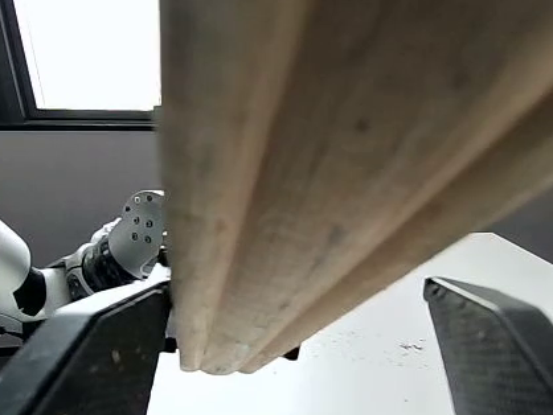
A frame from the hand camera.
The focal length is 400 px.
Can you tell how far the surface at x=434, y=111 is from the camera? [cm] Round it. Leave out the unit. 7
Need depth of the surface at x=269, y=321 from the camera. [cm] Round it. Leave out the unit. 10
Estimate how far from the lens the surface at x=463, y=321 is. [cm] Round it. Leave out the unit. 8
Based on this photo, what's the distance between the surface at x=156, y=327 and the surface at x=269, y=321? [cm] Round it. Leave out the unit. 3
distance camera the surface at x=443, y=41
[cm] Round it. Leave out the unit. 6
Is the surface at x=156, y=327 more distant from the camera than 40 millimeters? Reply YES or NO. YES
